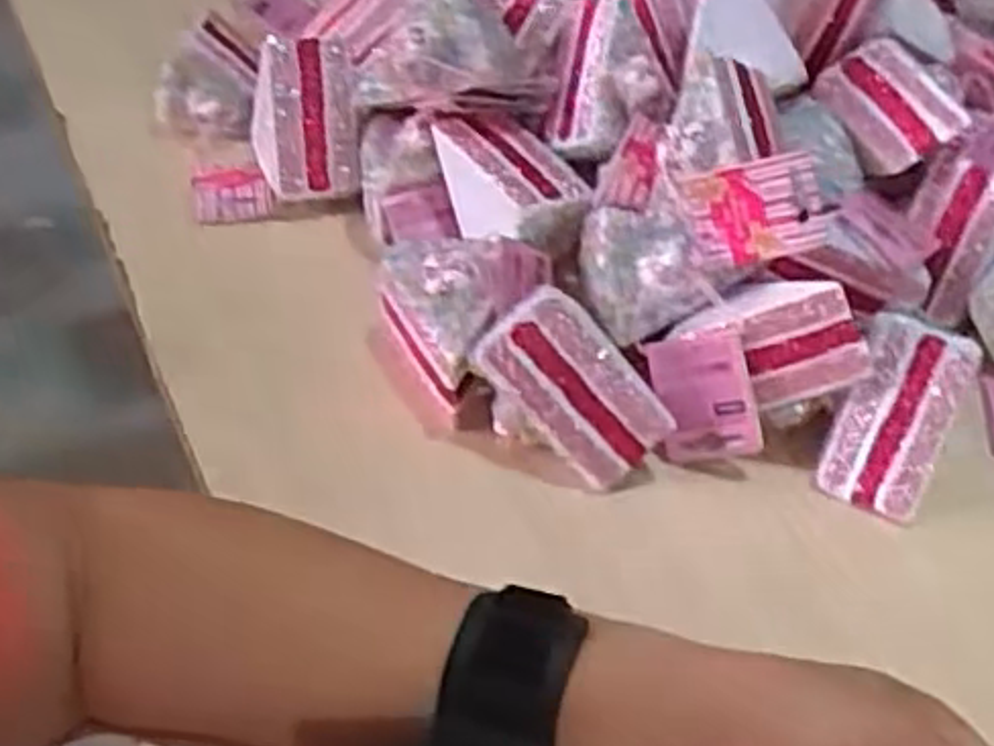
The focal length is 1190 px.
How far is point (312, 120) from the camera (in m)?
0.62
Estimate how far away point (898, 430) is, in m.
0.53
